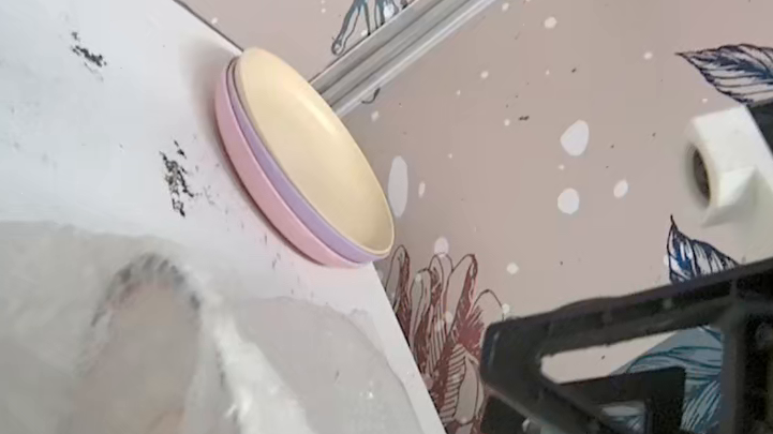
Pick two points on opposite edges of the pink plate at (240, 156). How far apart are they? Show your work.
Physical size ≈ 14.9 cm
Opposite edges: (213, 97), (326, 265)
Size in pixels = √((326 − 213)² + (265 − 97)²) = 202 px
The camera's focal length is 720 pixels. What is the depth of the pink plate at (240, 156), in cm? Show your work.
Distance = focal length × physical size / size in pixels = 720 × 14.9 / 202 = 53.1 cm
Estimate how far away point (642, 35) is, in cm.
72.0
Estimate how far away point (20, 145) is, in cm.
35.8
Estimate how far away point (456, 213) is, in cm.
76.7
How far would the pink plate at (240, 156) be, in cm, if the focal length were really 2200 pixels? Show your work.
Distance = focal length × physical size / size in pixels = 2200 × 14.9 / 202 = 162.3 cm
